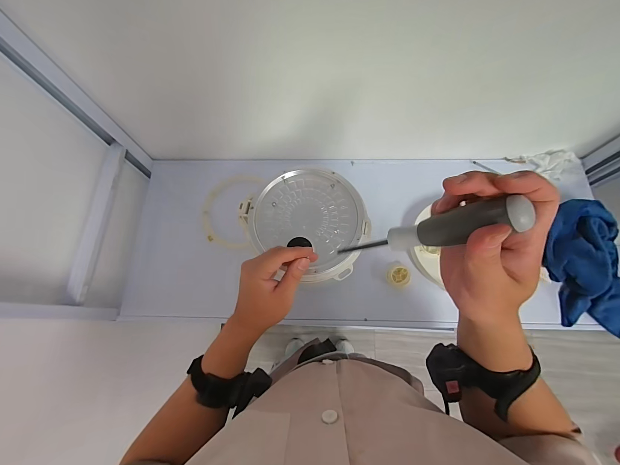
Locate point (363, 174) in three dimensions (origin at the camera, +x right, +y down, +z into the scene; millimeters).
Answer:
(137, -150, 696)

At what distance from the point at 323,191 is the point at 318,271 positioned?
0.138m

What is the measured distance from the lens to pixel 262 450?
23.3cm

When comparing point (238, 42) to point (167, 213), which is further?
point (167, 213)

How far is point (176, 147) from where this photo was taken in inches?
26.36

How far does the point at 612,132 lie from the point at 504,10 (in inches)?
14.50

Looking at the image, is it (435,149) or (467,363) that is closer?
(467,363)

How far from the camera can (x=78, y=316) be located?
52.0cm

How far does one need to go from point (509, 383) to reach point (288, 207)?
0.356 metres

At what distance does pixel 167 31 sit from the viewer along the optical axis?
52.4 centimetres

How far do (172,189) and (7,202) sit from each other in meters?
0.346

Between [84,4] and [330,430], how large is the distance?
0.695 meters

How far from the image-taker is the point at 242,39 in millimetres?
583

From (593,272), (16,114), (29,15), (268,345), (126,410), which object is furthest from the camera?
(268,345)

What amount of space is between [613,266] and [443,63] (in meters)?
0.582

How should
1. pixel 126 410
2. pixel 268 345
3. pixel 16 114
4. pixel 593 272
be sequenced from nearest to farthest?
pixel 16 114 < pixel 593 272 < pixel 126 410 < pixel 268 345

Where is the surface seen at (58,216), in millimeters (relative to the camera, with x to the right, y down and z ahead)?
(-493, -31, 527)

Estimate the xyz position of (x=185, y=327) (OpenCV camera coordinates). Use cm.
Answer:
(-39.6, 30.4, 85.6)

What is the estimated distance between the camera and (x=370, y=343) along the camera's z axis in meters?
1.451

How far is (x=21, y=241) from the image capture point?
462mm

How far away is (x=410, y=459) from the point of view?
0.213 meters

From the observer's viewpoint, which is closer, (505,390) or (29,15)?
(505,390)

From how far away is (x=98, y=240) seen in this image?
55.9 cm
